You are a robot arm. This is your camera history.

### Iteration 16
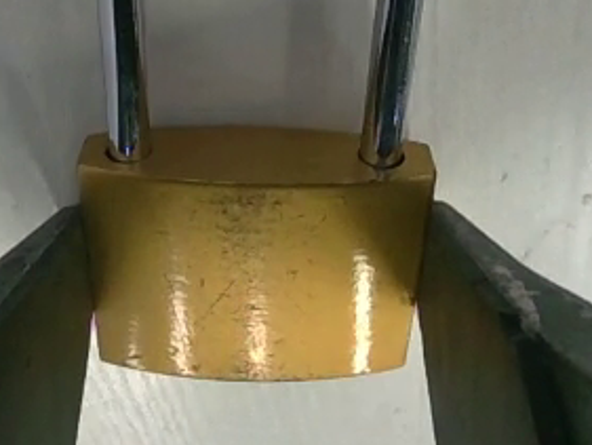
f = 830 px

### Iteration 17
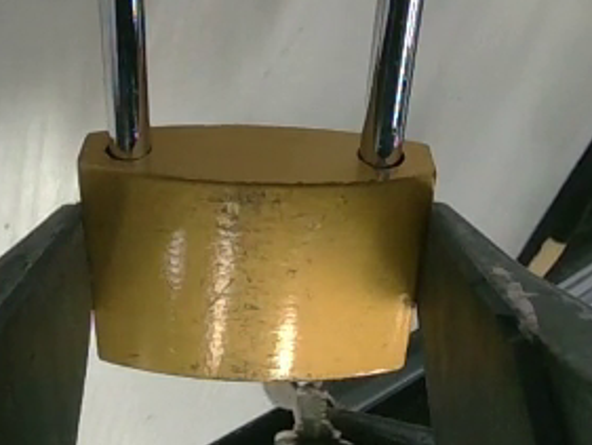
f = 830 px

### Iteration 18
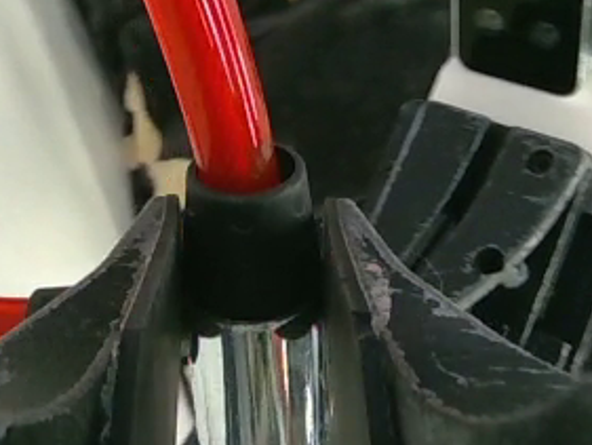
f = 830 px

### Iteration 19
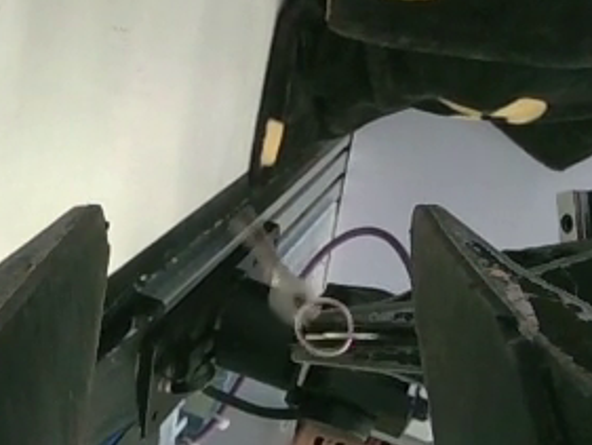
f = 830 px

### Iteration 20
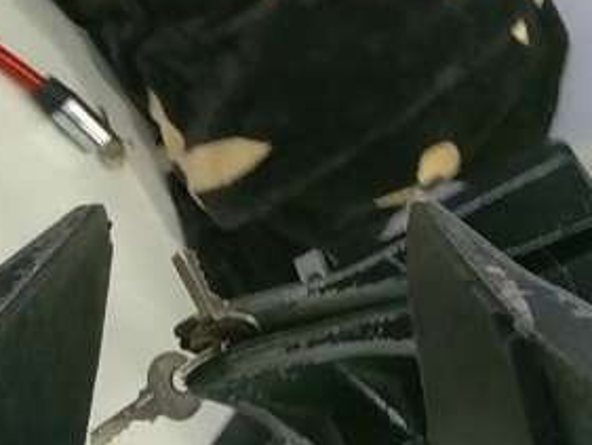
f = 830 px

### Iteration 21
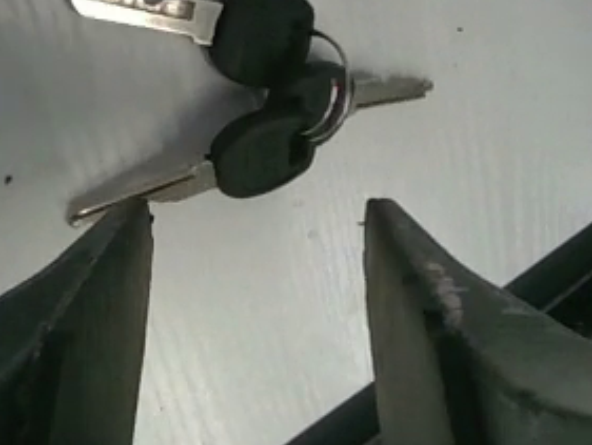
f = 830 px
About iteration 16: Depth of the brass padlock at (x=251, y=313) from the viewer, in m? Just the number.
0.138

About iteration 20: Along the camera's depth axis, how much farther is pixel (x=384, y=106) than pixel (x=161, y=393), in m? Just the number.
0.411

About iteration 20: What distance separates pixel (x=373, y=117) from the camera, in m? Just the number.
0.606

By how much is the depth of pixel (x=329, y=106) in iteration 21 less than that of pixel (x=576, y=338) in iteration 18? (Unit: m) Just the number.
0.057

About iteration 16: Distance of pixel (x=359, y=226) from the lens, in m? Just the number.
0.132

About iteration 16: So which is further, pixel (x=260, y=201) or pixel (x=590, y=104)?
pixel (x=590, y=104)

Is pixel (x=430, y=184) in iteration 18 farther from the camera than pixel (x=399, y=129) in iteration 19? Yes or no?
No

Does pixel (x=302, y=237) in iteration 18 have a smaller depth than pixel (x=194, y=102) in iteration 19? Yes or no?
Yes

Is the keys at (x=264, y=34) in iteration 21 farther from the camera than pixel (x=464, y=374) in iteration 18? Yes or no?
Yes

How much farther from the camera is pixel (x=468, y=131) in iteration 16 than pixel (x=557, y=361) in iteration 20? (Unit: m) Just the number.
0.068

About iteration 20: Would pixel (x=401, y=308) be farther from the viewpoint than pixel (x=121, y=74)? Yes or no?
No

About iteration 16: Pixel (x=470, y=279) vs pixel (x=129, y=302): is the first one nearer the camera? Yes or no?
Yes

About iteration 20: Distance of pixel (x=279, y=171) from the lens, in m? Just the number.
0.604

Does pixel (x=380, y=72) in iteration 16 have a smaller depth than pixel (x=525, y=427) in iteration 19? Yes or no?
No

